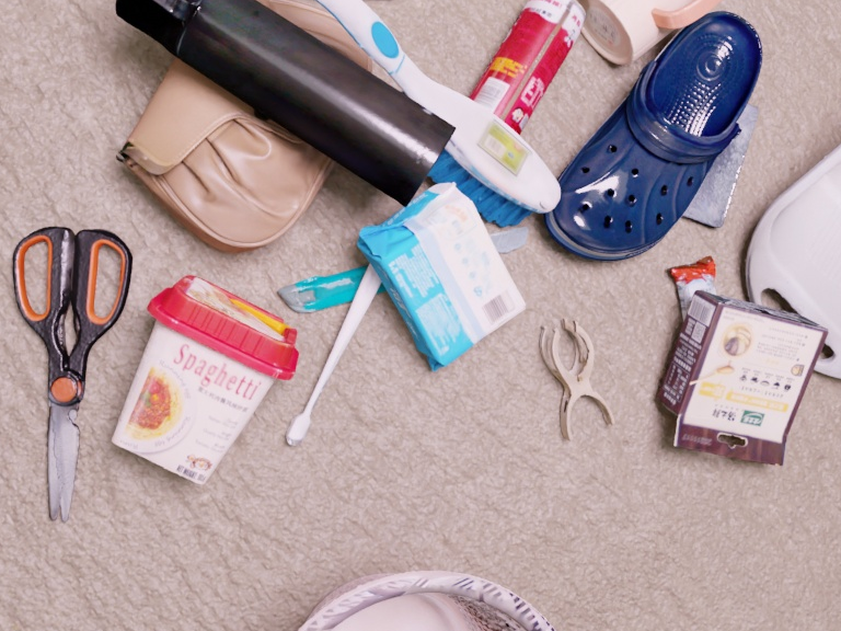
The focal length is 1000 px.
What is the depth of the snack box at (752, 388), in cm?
85.4
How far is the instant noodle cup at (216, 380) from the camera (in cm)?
76.0
